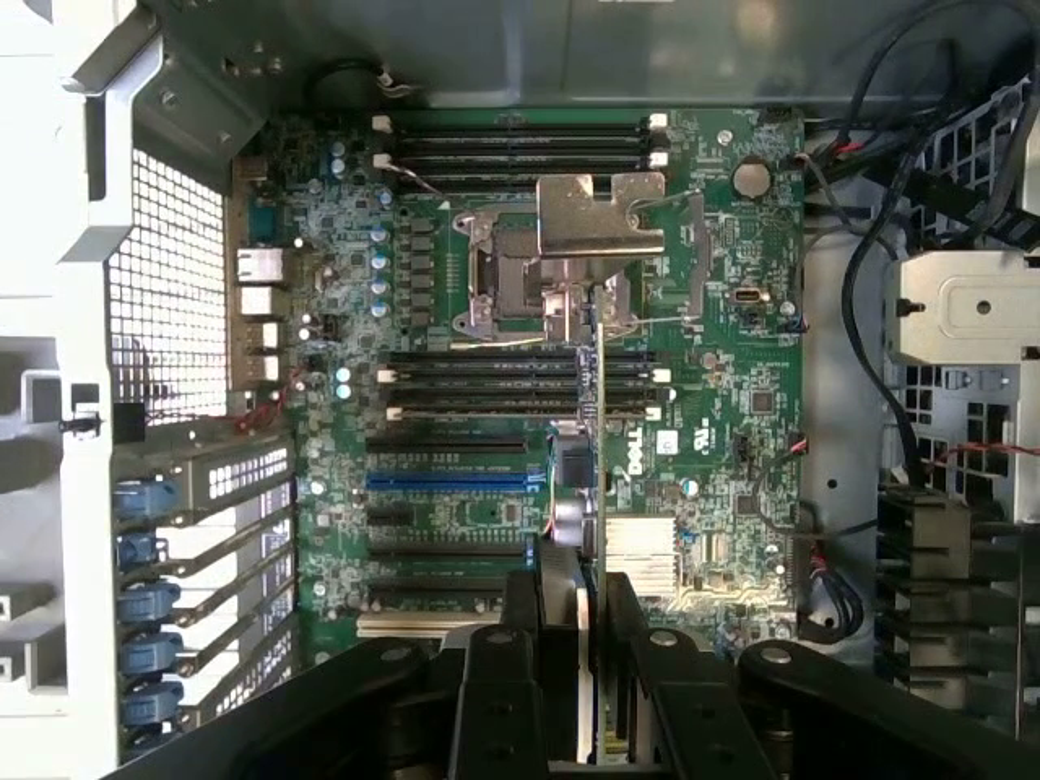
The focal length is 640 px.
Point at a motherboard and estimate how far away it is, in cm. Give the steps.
Position in the image: (485, 260)
Edge pixels: (285, 386), (801, 380)
Size in pixels = sqrt((801 - 285)^2 + (386 - 380)^2) = 516 px
Physical size ≈ 28.6 cm
Distance = focal length * physical size / size in pixels = 640 * 28.6 / 516 = 35.5 cm
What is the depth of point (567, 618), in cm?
12.9
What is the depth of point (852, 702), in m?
0.087
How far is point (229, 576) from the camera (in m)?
0.290
